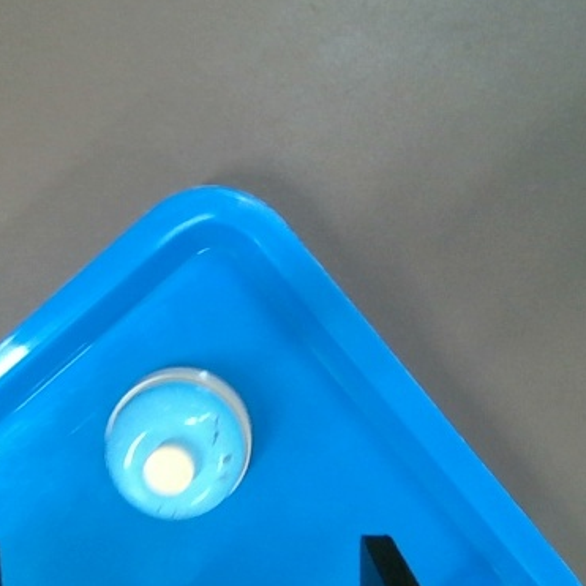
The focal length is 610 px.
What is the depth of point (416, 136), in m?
0.262
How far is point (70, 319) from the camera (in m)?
0.243
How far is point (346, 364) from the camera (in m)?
0.251
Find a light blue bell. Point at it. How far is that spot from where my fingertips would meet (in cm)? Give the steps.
Where the fingertips would meet: at (179, 548), depth ~ 16.4 cm
Light blue bell: at (177, 450), depth ~ 23.9 cm
Ahead = object depth - fingertip depth = 23.9 - 16.4 = 7.5 cm
Right of the fingertips ~ -0.6 cm
Down from the fingertips ~ -1.1 cm
Total distance = sqrt(ahead**2 + right**2 + down**2) = sqrt(7.5**2 + (-0.6)**2 + (-1.1)**2) = 7.6 cm
